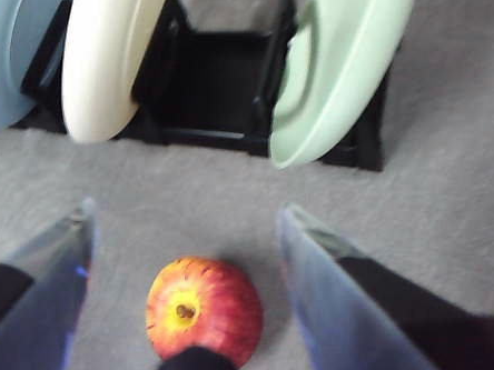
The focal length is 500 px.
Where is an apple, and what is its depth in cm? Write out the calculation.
Position in the image: (204, 305)
Edges: (147, 304), (261, 316)
Span in the image = sqrt((261 - 147)^2 + (316 - 304)^2) = 115 px
Physical span ≈ 7.1 cm
Distance = focal length * physical span / span in the image = 500 * 7.1 / 115 = 30.9 cm
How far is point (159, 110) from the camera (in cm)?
42.9
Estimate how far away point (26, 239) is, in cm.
44.9
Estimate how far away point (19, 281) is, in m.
0.088
